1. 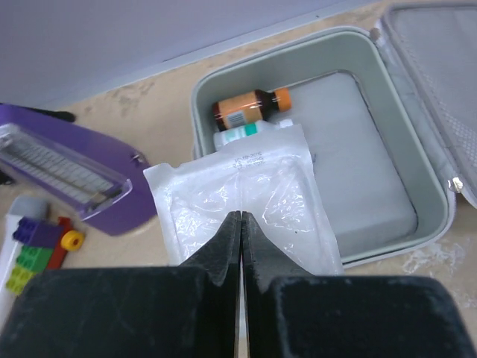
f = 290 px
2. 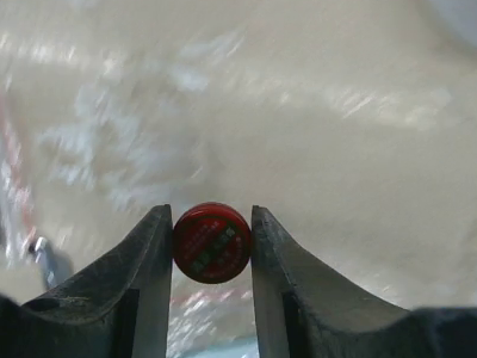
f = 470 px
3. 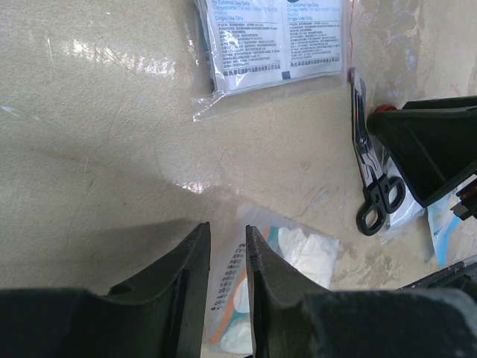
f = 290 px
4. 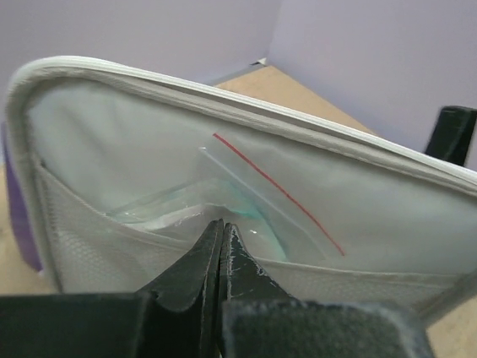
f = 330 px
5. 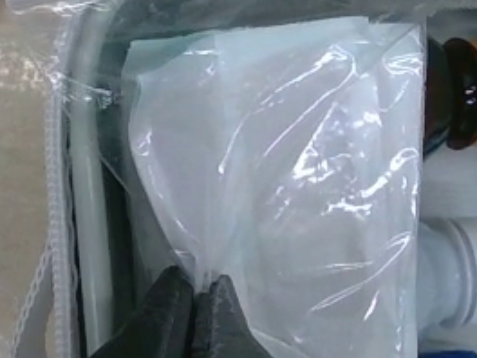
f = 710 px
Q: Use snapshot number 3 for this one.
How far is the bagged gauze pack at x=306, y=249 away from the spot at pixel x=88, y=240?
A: 141 millimetres
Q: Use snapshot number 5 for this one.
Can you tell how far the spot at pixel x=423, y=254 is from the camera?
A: 178 millimetres
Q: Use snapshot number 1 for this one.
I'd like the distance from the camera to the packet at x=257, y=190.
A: 177 millimetres
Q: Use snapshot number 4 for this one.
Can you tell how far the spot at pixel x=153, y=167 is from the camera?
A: 153 millimetres
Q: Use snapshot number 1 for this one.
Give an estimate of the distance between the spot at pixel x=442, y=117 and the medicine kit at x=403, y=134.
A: 44 millimetres
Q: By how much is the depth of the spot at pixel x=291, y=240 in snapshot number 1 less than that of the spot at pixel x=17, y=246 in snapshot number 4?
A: 194 millimetres
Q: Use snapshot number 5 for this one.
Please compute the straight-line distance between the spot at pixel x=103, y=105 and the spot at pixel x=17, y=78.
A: 82 millimetres
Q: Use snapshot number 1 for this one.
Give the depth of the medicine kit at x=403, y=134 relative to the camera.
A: 314 millimetres
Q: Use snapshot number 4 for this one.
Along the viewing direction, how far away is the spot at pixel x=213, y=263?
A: 96 millimetres
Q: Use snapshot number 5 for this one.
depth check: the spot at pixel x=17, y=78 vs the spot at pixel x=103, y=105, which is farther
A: The spot at pixel x=17, y=78
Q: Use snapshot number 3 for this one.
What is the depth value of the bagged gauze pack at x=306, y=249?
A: 209 millimetres
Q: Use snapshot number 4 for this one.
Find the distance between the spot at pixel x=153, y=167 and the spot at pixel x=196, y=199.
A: 25 millimetres
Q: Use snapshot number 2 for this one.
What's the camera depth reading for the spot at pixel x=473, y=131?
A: 239 millimetres
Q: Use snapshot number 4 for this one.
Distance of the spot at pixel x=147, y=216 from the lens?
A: 169 millimetres
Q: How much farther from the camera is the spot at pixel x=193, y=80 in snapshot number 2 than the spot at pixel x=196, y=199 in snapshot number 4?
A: 74 millimetres
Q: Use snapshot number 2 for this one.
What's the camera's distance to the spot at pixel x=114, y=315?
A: 66 millimetres
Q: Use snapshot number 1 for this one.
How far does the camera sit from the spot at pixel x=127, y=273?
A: 34 millimetres
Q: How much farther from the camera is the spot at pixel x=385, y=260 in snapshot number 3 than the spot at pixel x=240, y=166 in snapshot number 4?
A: 160 millimetres
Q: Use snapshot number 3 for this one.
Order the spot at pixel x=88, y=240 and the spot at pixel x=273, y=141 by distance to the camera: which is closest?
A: The spot at pixel x=88, y=240
